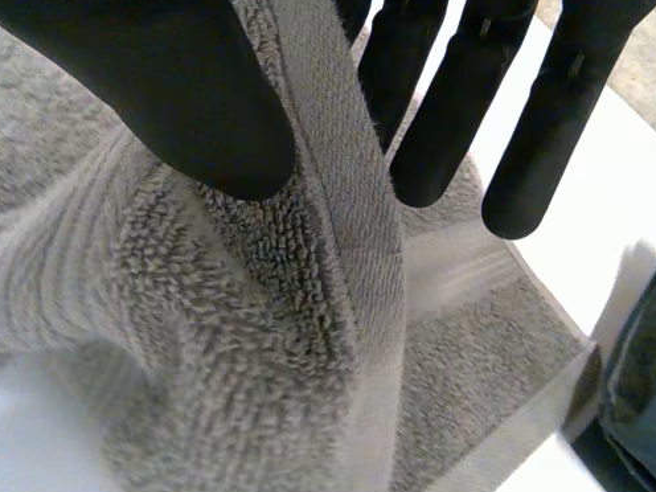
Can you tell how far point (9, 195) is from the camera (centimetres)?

15.8

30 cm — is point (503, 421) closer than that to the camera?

Yes

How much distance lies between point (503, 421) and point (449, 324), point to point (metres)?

0.043

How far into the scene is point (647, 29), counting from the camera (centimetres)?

55.2

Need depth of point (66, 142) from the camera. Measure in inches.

6.7

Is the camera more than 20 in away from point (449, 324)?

No

